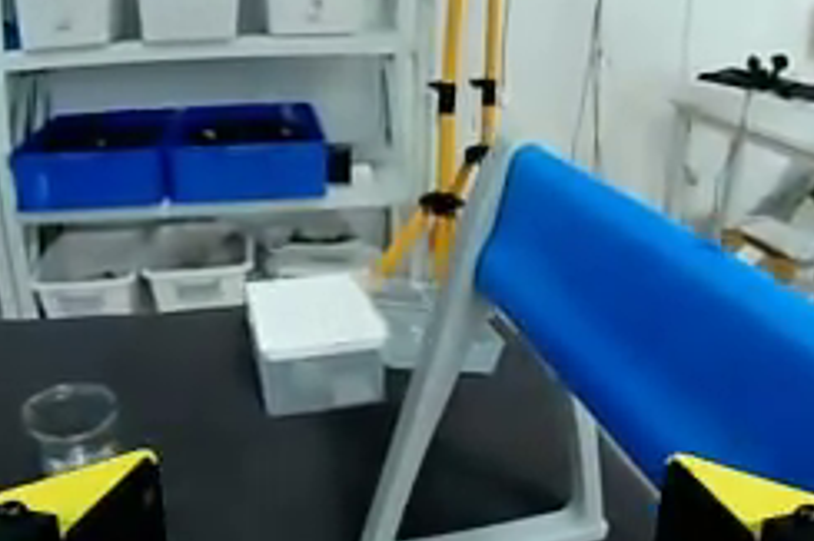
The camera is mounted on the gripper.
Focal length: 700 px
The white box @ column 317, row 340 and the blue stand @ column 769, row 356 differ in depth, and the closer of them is the blue stand.
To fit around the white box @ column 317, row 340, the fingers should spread 0.11 m.
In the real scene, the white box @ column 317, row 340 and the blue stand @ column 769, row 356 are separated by 0.43 m, point to point.
